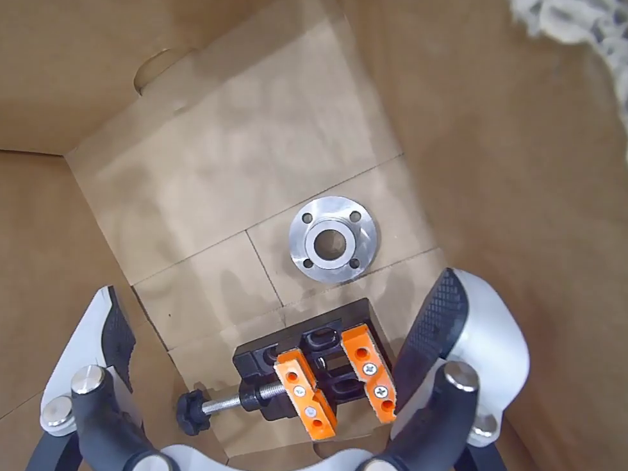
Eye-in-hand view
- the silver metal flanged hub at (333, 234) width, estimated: 5.8 centimetres
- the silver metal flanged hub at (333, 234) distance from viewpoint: 21.0 centimetres
